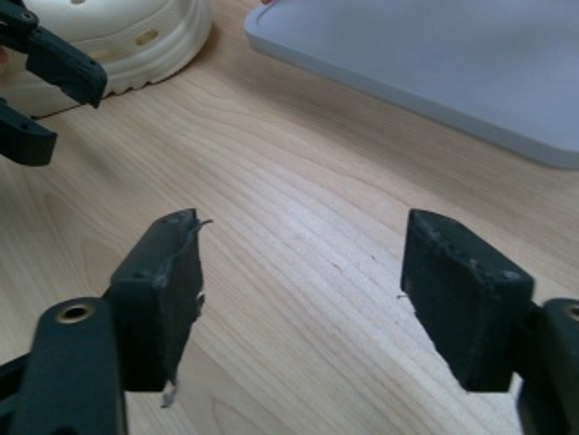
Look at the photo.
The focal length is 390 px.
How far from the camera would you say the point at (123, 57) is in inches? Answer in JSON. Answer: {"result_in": 10.8}
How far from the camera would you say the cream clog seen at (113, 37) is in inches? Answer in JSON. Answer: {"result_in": 10.4}
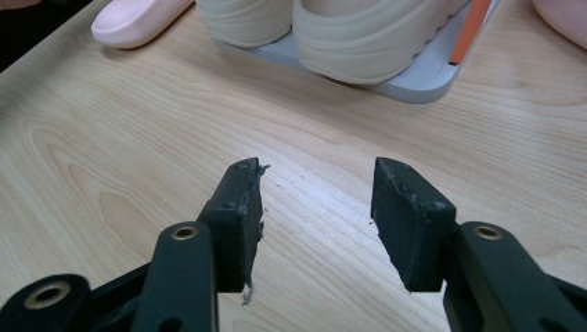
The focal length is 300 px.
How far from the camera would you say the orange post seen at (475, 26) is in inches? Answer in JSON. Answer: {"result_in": 7.6}
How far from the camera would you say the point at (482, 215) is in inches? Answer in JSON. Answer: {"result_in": 6.4}
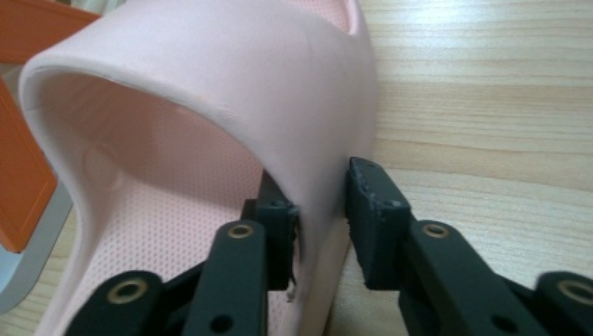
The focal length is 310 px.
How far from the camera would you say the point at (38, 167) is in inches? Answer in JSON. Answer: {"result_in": 5.8}
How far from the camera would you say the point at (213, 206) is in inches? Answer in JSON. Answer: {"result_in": 5.4}
